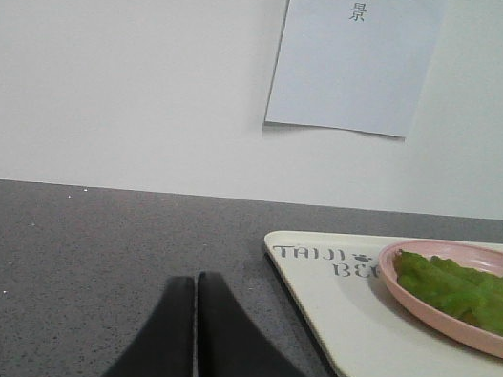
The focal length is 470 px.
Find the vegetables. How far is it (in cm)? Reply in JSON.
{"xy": [456, 288], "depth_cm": 41.0}
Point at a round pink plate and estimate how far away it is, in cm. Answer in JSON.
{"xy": [460, 323], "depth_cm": 35.0}
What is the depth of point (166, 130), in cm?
67.1
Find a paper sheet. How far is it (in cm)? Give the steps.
Position in the image: (357, 50)
Edges: (280, 42), (429, 58)
Size in the image = sqrt((429 - 280)**2 + (58 - 42)**2) = 150 px
Actual size ~ 20.9 cm
Depth = focal length * actual size / size in the image = 470 * 20.9 / 150 = 65.5 cm
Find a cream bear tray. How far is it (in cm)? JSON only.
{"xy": [346, 312], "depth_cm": 40.2}
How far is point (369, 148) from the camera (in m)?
0.689
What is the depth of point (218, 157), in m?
0.686
